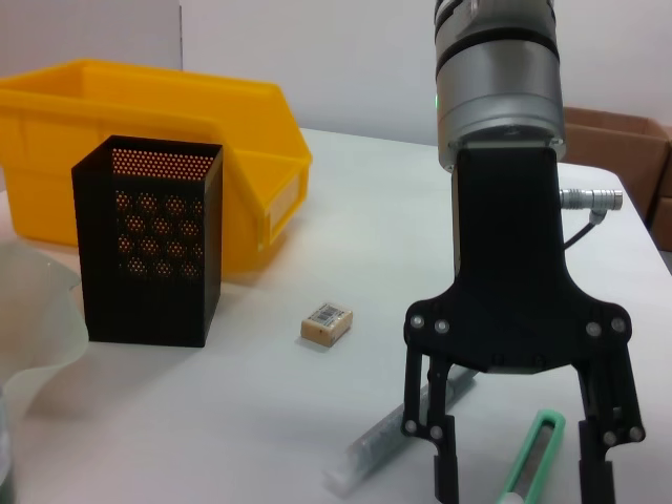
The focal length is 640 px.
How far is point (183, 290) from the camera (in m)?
0.377
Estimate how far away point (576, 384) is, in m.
0.392
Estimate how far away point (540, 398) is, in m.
0.375
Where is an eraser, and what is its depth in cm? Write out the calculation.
Pixel: (327, 324)
Edges: (314, 312), (340, 338)
Span in pixels = sqrt((340 - 314)^2 + (338 - 312)^2) = 37 px
Actual span: about 2.4 cm
Distance from the camera = focal length * actual span / span in pixels = 640 * 2.4 / 37 = 41.5 cm
